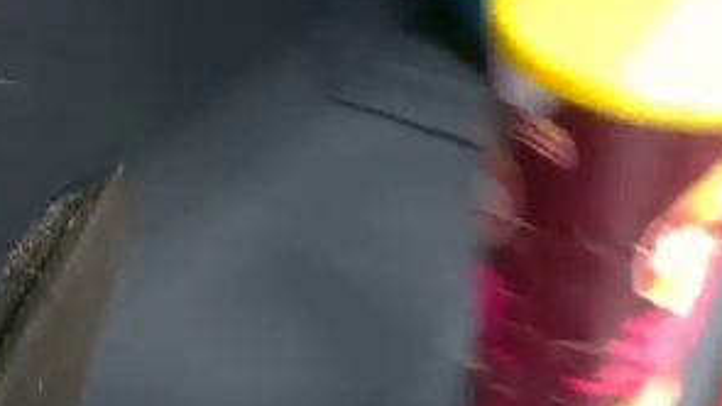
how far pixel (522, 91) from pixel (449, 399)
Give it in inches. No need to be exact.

around 8 in

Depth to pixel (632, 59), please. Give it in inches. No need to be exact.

around 6 in

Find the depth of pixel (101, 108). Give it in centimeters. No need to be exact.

around 34 cm

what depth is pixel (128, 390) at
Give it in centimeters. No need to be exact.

around 32 cm

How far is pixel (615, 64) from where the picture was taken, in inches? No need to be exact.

around 6 in

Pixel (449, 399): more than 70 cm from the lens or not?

nope

